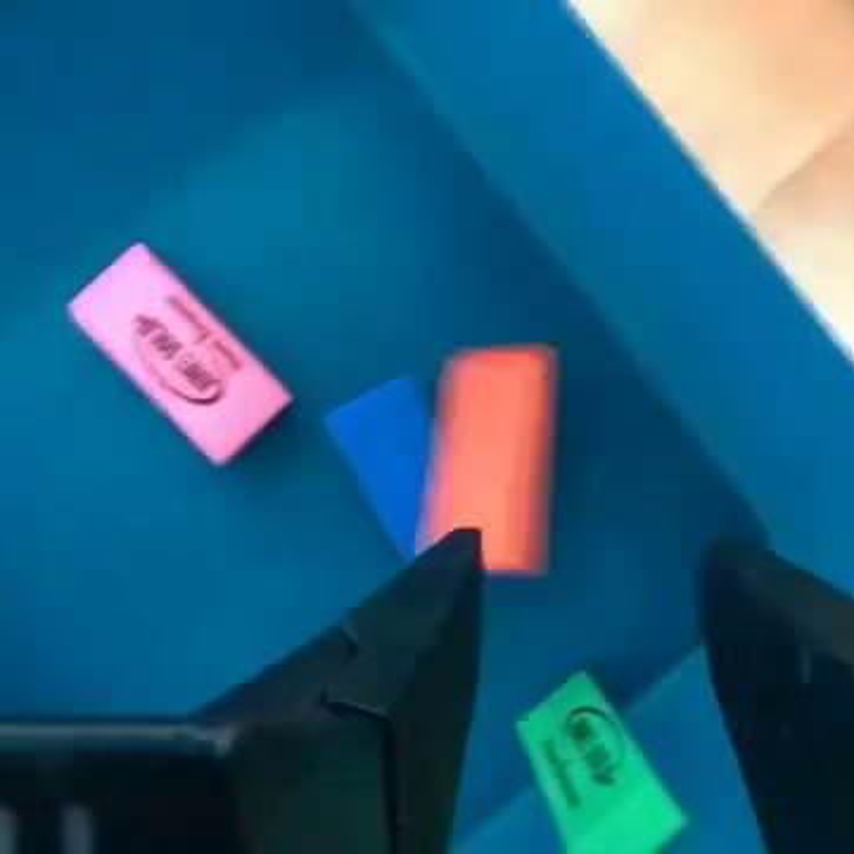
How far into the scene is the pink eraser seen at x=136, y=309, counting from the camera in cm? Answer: 16.5
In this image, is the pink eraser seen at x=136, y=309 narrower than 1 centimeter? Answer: No.
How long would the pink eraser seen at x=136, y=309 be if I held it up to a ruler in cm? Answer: 4.9
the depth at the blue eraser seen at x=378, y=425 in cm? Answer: 16.9
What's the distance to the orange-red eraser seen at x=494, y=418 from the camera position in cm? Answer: 15.7
